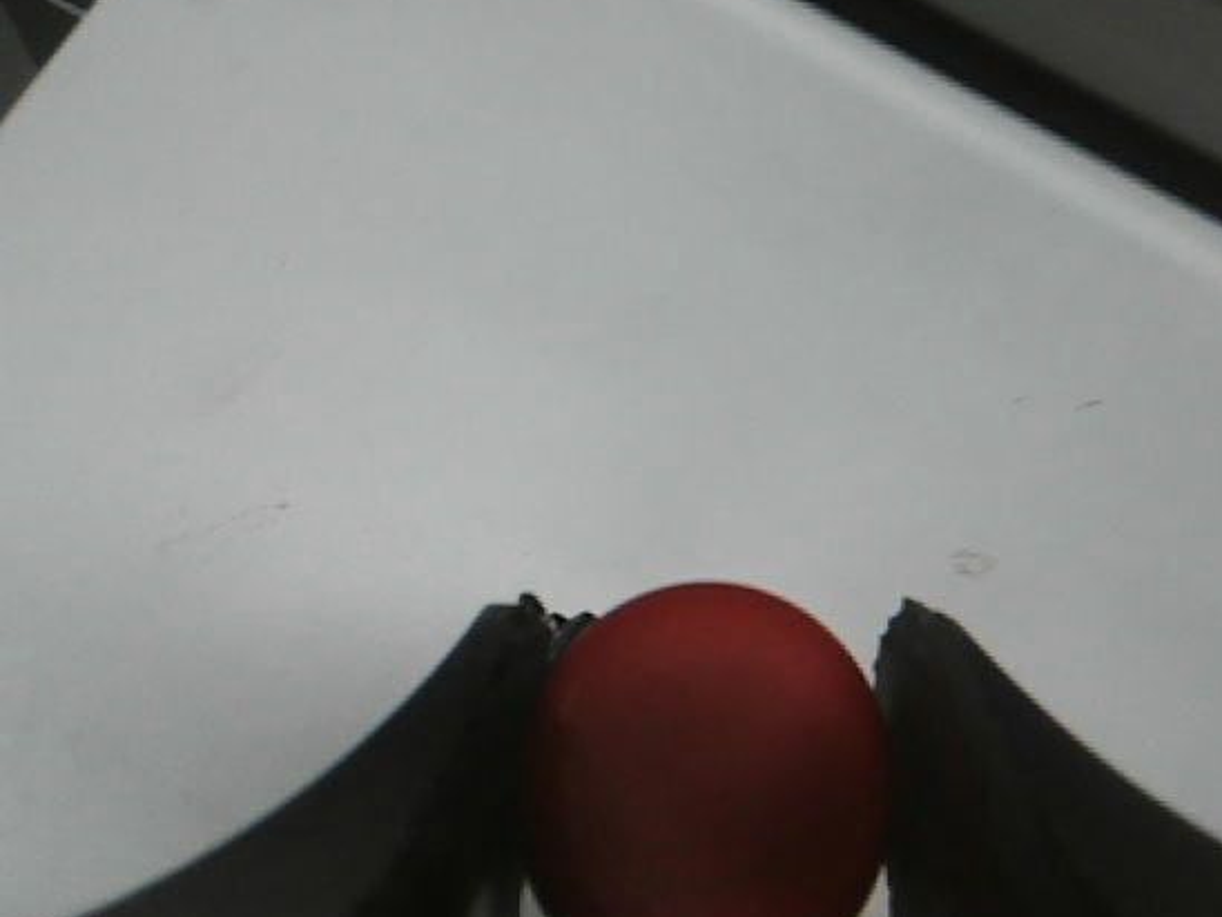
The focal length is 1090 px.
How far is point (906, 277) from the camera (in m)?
0.275
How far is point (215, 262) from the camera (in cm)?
23.7
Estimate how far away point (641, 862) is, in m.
0.101
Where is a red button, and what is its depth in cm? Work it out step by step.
Pixel: (705, 813)
Endpoints: (529, 793), (886, 793)
Apparent span = 886 − 529 = 357 px
Actual span ≈ 3.5 cm
Distance from the camera = focal length × actual span / apparent span = 1090 × 3.5 / 357 = 10.7 cm
